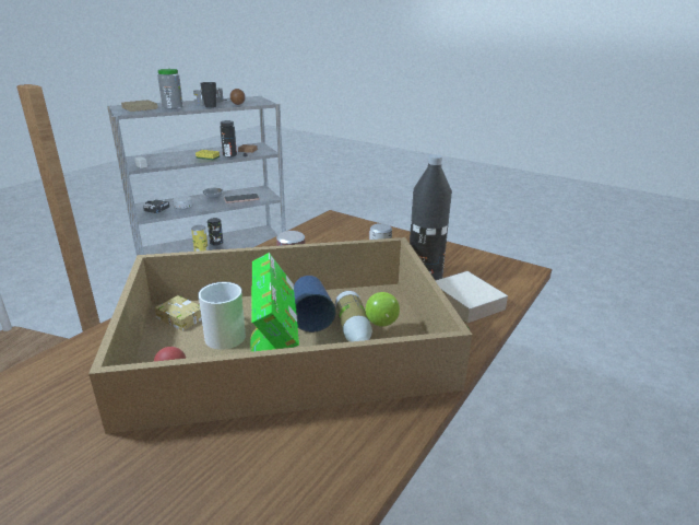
Does the camera see the box at pixel (472,296) at a greater distance than the spot at pixel (239,160)? Write 1 for yes and 0 for no.
0

Depth reading at the cup at pixel (314,306)?
Maybe 1.12 meters.

The mug at pixel (222,315) vs the spot at pixel (695,517), which is nearer the lens?
The mug at pixel (222,315) is nearer.

How far from the camera would you say the spot at pixel (331,281) is?
Somewhere near 1.20 meters.

Which is at a greater distance from the camera, the spot at pixel (209,88) or the spot at pixel (380,287)?
I think the spot at pixel (209,88).

How long would a straight line from the box at pixel (472,296) to the cup at pixel (314,306) be?
Just about 0.35 meters.

Give me the range from the camera to the spot at pixel (370,286).
The camera is 1.23 meters from the spot at pixel (370,286).

What distance separates the spot at pixel (394,311) from the camera?
I'd say 1.00 meters.

